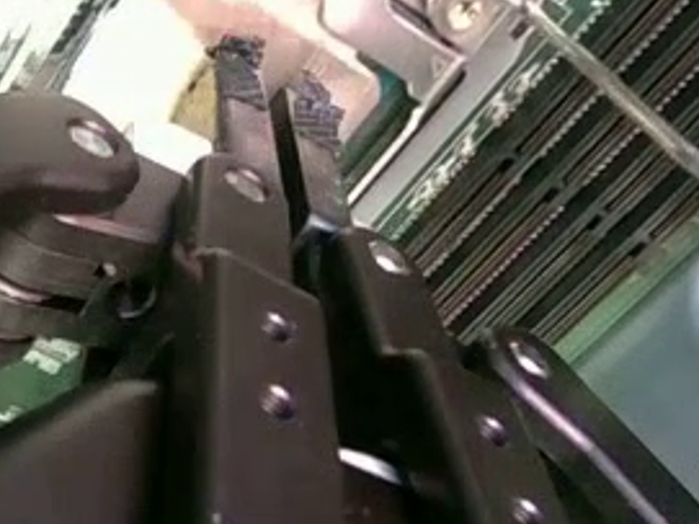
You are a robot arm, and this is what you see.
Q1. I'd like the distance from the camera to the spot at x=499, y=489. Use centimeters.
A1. Roughly 8.9 centimeters.

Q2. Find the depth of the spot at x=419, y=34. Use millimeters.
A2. The camera is 158 millimeters from the spot at x=419, y=34.

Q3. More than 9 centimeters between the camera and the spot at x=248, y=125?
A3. yep

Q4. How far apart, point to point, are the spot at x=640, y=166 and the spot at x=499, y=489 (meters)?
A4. Straight line: 0.103 meters.

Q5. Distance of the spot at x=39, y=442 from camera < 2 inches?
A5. nope

